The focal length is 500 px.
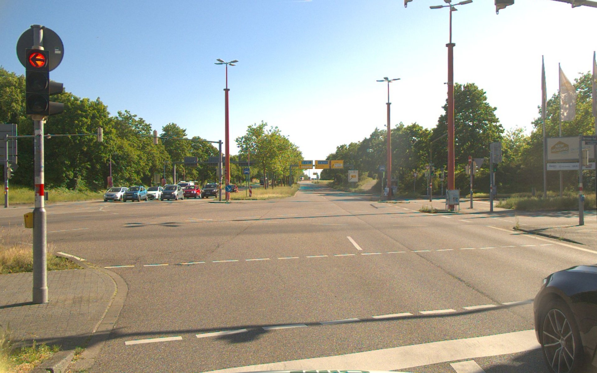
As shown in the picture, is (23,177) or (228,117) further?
(23,177)

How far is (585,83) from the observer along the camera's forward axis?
1546 inches

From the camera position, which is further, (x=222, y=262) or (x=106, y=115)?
(x=106, y=115)

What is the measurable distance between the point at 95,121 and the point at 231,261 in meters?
59.8

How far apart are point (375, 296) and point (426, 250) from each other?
5.36 metres

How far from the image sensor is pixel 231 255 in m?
11.2

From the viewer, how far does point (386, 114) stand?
55.0 meters

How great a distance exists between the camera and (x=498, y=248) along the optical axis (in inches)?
507

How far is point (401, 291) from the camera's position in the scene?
7.52 m

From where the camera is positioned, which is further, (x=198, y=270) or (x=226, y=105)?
(x=226, y=105)

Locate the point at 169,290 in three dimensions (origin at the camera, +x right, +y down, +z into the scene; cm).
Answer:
(-202, 154, 760)

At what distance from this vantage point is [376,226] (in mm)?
19104

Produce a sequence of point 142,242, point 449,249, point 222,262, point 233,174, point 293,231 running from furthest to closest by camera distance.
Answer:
point 233,174, point 293,231, point 142,242, point 449,249, point 222,262

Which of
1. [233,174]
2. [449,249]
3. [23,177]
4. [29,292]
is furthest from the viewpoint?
[23,177]

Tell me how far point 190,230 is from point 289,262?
745 centimetres

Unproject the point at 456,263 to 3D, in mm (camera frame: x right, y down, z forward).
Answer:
(3149, 1574, 10317)

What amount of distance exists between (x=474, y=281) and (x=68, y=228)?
49.3 ft

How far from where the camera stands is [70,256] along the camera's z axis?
35.8 feet

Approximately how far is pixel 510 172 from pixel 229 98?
40789mm

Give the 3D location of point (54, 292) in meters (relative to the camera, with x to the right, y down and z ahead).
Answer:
(-3.60, 1.50, 7.25)

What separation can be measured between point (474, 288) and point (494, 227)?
38.6 ft

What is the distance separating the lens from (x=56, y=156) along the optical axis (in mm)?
65218

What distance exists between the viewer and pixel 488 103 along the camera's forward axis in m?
68.9
